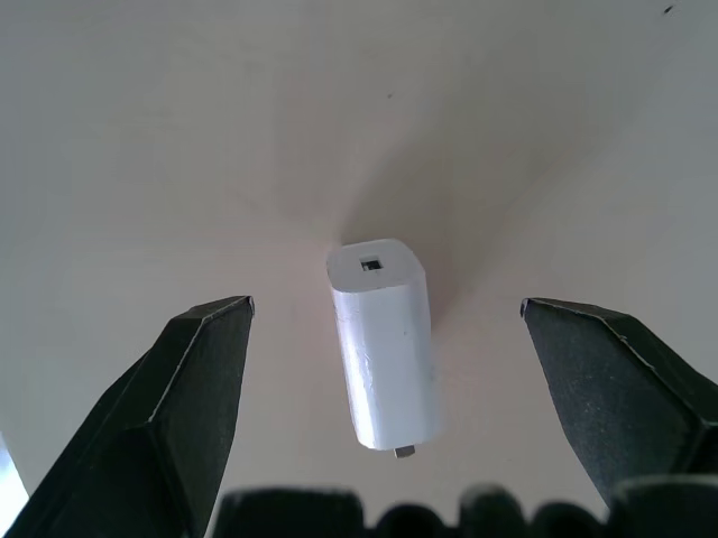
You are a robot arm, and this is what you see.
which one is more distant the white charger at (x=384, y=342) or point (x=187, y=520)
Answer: The white charger at (x=384, y=342)
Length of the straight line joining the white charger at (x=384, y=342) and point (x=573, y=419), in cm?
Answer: 4.3 cm
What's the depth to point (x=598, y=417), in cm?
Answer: 7.7 cm
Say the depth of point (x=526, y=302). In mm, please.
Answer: 103 mm
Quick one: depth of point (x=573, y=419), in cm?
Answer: 8.5 cm
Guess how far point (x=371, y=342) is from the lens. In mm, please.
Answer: 106 mm
